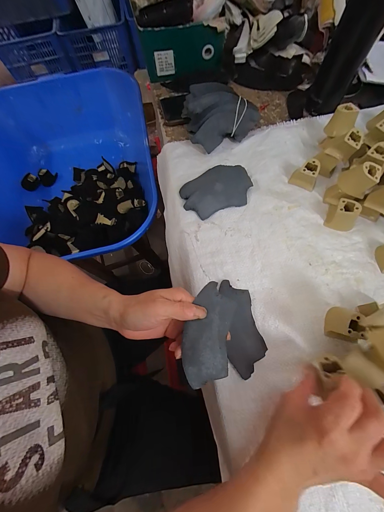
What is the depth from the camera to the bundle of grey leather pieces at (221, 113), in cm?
42.0
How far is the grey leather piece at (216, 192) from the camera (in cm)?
39.0
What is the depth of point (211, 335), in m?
0.24
